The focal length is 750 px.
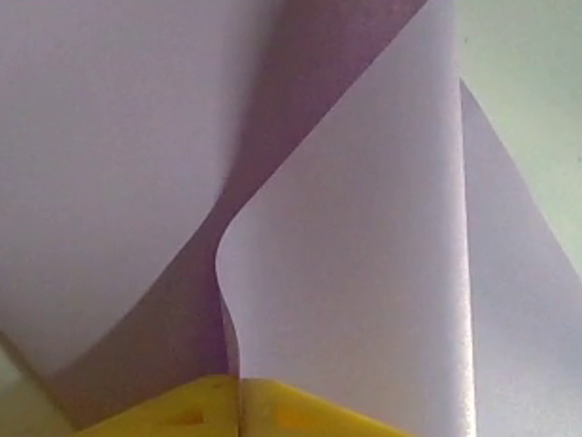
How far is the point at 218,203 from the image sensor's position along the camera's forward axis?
103 millimetres

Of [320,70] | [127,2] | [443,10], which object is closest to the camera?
[127,2]

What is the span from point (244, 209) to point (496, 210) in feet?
0.212

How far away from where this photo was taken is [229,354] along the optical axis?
10.1cm

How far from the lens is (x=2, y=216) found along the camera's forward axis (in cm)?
8.5

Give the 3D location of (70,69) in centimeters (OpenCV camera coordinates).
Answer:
(-2.8, -1.9, 9.2)

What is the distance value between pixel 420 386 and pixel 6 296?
0.065 metres

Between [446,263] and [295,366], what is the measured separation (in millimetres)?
35

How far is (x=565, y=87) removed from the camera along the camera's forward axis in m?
0.178

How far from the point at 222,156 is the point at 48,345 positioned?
35 mm

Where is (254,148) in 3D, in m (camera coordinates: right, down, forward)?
(-0.005, -0.010, 0.108)

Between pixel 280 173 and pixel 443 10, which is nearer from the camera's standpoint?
pixel 280 173

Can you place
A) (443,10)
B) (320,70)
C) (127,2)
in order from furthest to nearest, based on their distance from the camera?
(443,10) > (320,70) > (127,2)

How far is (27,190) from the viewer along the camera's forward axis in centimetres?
8.7

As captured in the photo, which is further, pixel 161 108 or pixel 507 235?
pixel 507 235

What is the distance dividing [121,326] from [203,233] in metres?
0.017

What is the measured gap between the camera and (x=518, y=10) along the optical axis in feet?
0.554

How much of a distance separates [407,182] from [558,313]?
0.056 meters

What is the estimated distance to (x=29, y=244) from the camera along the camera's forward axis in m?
0.087

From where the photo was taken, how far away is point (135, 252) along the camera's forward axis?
9.5 cm

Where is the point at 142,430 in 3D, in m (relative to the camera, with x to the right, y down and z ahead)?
(-0.015, 0.022, 0.078)

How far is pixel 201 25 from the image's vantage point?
10.6cm

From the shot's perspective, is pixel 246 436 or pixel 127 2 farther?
pixel 127 2
